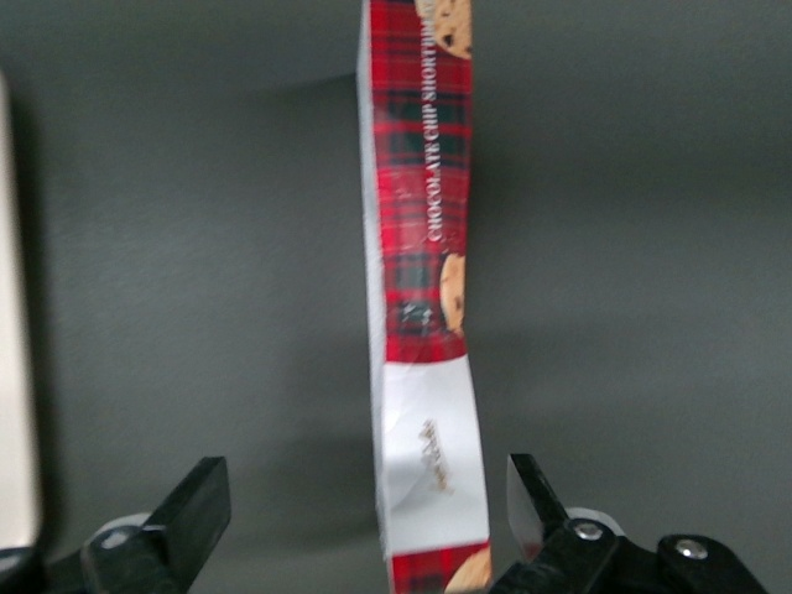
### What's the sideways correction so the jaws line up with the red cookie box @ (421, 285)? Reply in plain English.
Probably 0.8 inches right.

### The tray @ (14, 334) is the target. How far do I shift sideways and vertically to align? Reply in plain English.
Move 6.7 inches left and 1.0 inches up.

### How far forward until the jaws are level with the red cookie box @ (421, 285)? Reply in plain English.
About 1.1 inches along the axis.

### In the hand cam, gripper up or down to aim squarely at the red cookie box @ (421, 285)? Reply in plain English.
It's up.

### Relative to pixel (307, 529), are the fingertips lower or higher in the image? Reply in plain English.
In the image, the fingertips appear higher than pixel (307, 529).

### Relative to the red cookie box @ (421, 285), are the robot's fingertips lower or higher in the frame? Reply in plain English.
In the frame, the robot's fingertips appear lower than the red cookie box @ (421, 285).

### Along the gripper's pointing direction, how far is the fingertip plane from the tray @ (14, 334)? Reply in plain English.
The tray @ (14, 334) is 2.8 inches ahead.

